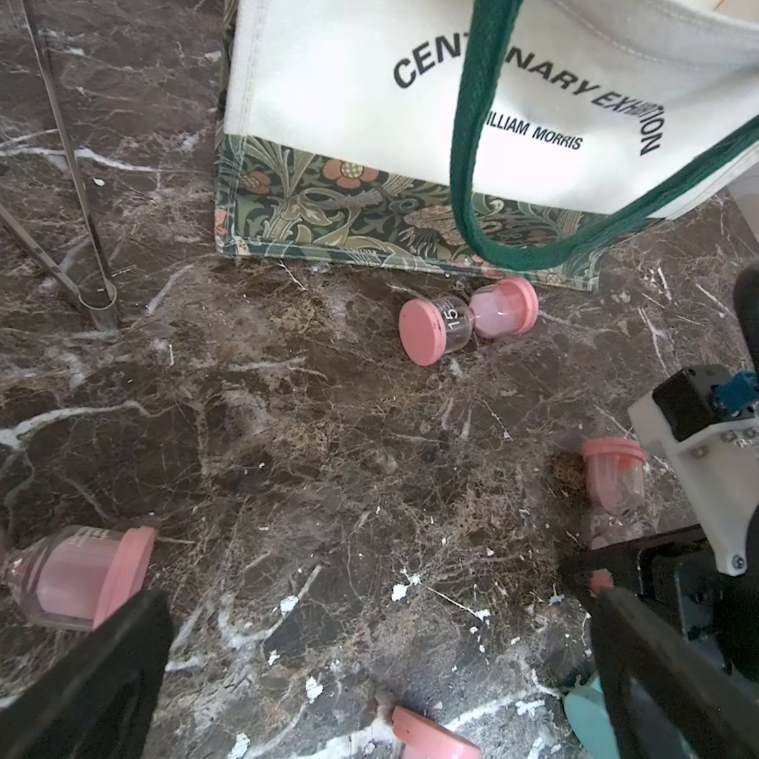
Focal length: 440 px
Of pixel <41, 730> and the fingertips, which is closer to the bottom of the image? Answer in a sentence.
Pixel <41, 730> is closer to the bottom edge than the fingertips.

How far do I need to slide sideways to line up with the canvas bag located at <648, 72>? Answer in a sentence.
I need to move sideways to line up with the canvas bag located at <648, 72>, and the move is 12.2 centimeters right.

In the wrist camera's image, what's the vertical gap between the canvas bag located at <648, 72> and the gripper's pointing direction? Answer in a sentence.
To line the gripper up with the canvas bag located at <648, 72> in its own frame, it must move 10.9 centimeters up.

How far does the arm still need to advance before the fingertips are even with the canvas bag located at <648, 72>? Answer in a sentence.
The gripper's remaining advance to be level with the canvas bag located at <648, 72> is 17.1 centimeters.

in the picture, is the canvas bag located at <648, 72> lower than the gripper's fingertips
No.

